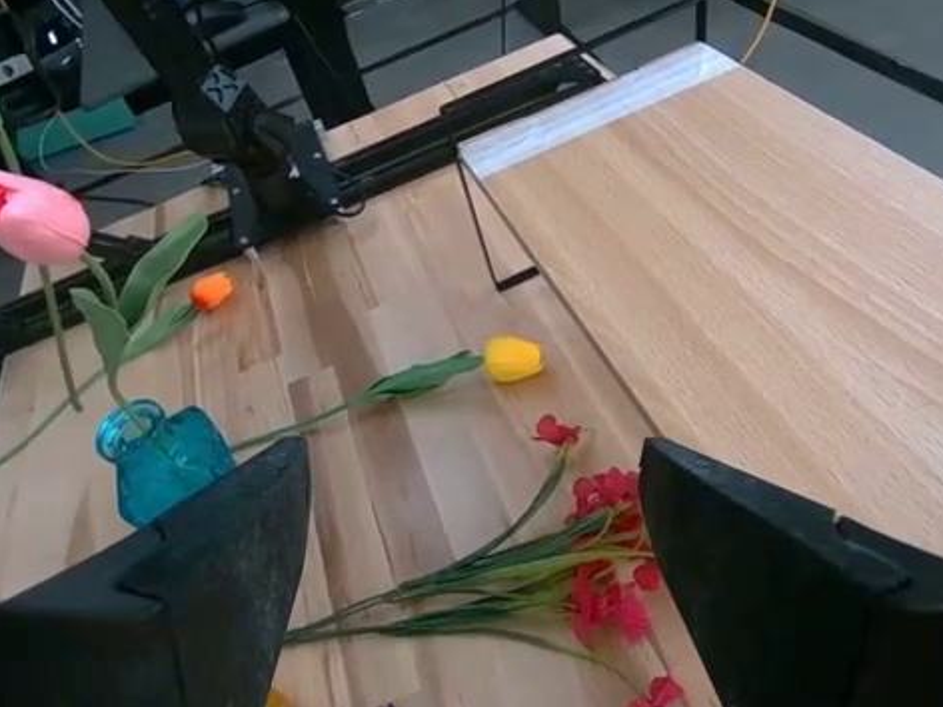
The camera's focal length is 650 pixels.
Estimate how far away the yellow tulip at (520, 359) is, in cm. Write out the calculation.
True size ≈ 4.4 cm
Edge pixels: (484, 359), (542, 359)
Size in the image = 542 − 484 = 58 px
Depth = focal length × true size ÷ size in the image = 650 × 4.4 ÷ 58 = 49.3 cm
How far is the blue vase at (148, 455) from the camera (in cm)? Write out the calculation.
True size ≈ 7.0 cm
Edge pixels: (116, 476), (209, 418)
Size in the image = √((209 − 116)² + (476 − 418)²) = 110 px
Depth = focal length × true size ÷ size in the image = 650 × 7.0 ÷ 110 = 41.4 cm
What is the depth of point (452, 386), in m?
0.524
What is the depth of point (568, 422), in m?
0.471
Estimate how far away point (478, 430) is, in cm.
49.0
